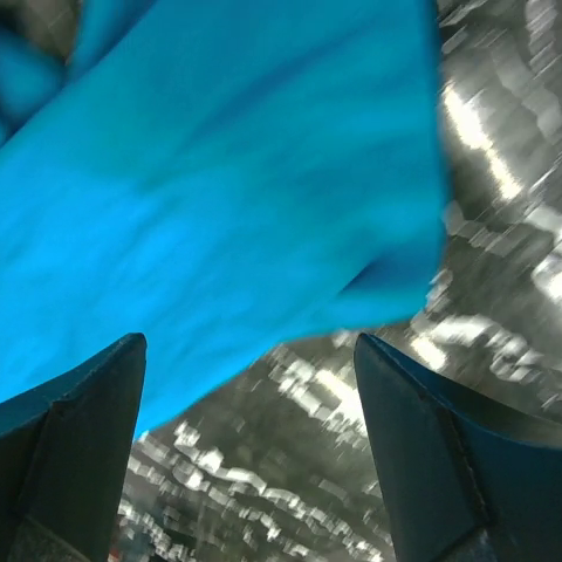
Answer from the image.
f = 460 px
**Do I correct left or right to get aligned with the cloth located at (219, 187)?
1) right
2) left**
2

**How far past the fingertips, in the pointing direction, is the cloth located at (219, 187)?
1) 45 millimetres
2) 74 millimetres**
2

